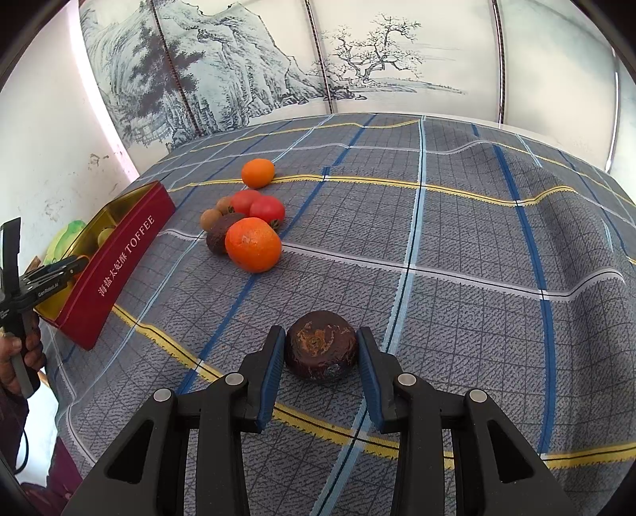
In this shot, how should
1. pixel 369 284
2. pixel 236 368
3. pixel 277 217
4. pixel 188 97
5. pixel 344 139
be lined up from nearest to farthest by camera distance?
1. pixel 236 368
2. pixel 369 284
3. pixel 277 217
4. pixel 344 139
5. pixel 188 97

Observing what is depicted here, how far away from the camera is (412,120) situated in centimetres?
34.2

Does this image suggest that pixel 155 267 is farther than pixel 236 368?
Yes

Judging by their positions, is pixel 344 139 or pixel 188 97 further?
pixel 188 97

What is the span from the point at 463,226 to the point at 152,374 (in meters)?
0.25

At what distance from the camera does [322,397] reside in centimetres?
11.1

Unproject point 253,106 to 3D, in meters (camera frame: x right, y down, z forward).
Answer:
(-0.210, -0.515, 0.633)

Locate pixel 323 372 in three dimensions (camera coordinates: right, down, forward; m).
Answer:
(0.002, 0.047, 0.104)

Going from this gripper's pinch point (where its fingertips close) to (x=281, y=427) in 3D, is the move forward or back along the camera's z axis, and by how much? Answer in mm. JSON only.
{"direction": "back", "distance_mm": 26}

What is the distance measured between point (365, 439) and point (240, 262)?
0.13 meters

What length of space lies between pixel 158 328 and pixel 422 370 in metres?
0.16

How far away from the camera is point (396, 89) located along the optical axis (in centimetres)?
50.1

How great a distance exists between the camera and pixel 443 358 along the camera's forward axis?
111 mm

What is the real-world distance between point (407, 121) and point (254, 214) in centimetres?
34.2

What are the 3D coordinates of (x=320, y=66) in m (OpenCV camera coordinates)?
(0.005, -0.563, 0.509)

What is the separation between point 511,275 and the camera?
13.2 cm

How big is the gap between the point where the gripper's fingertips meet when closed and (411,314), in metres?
0.05

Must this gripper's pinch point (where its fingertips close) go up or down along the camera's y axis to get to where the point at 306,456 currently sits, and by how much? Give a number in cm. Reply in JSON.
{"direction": "down", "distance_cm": 5.3}

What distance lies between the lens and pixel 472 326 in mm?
118

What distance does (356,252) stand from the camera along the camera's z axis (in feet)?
0.57

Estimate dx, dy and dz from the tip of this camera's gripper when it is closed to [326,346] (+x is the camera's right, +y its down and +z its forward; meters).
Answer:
(0.003, -0.001, -0.021)

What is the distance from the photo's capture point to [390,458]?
0.274ft

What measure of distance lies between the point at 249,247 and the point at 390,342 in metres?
0.10

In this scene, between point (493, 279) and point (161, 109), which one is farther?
point (161, 109)

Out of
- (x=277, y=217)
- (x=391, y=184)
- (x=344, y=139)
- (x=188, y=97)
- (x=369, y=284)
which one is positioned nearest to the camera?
(x=369, y=284)

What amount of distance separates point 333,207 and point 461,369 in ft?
0.55

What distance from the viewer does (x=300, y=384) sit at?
11.7 centimetres
